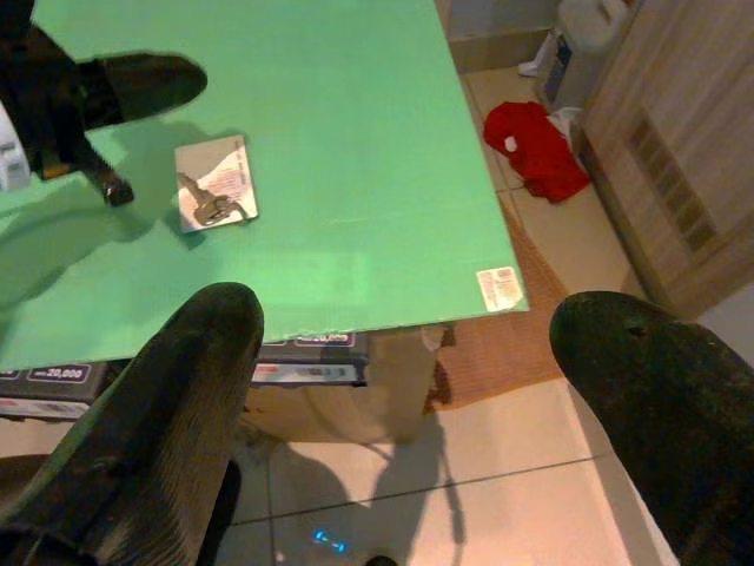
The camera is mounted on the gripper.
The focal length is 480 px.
2.2 cm wide hole, the small silvery card pass or not
(A) Yes
(B) No
=> (B) No
Quick one: depth of the keys?
(A) 64 cm
(B) 46 cm
(C) 32 cm
=> (C) 32 cm
What distance is there between the small silvery card and the keys?
(A) 10 cm
(B) 5 cm
(C) 2 cm
=> (C) 2 cm
The small silvery card — depth?
(A) 33 cm
(B) 20 cm
=> (A) 33 cm
